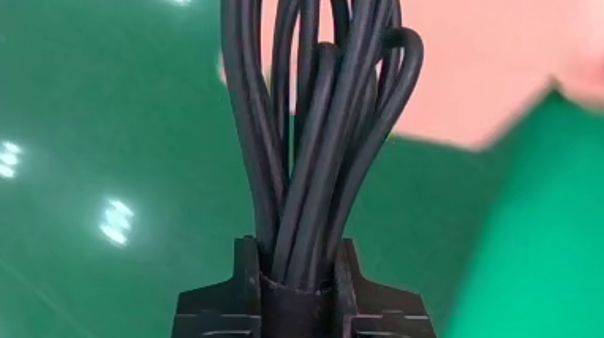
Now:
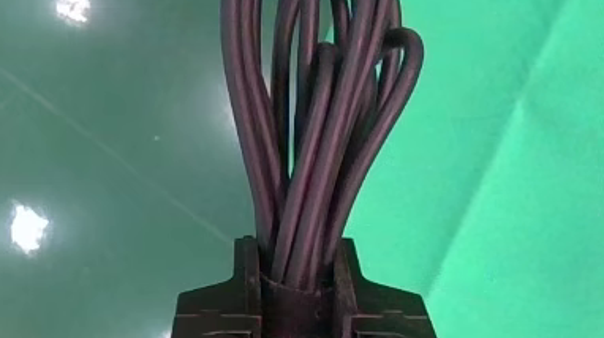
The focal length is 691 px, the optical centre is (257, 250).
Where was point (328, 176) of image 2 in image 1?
on the gripper
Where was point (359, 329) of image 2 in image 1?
on the gripper
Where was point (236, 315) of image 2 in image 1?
on the gripper
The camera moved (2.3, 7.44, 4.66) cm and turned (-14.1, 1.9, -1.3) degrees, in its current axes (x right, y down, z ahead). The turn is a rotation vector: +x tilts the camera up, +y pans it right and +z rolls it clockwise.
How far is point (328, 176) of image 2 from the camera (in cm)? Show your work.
In image 1: it moves with the camera, so can't triangulate
Depth ≈ 14.4 cm
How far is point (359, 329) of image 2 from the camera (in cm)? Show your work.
In image 1: it moves with the camera, so can't triangulate
Depth ≈ 13.0 cm
